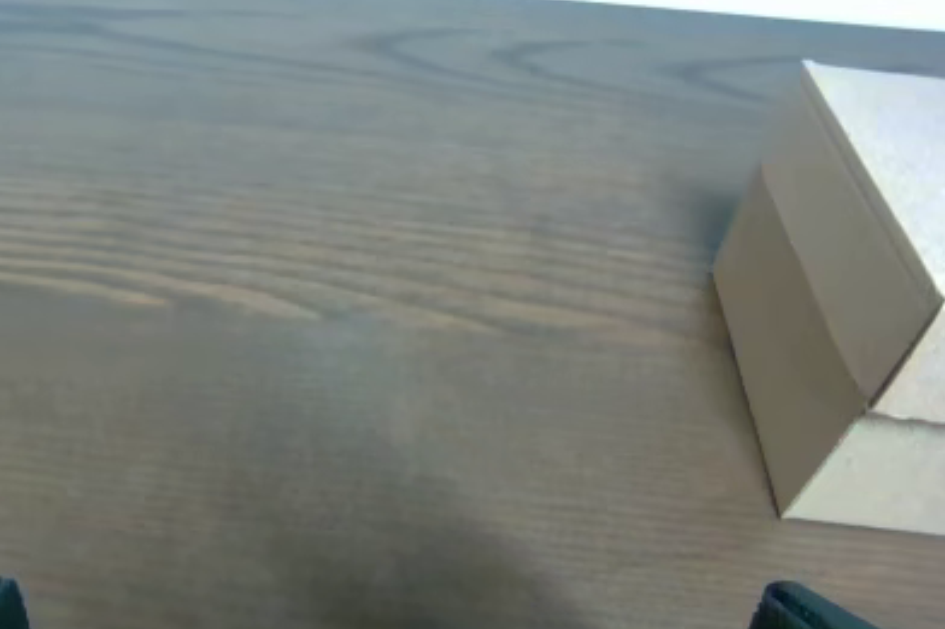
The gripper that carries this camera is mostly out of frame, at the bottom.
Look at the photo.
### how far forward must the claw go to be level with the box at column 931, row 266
11.9 centimetres

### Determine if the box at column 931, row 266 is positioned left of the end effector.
no

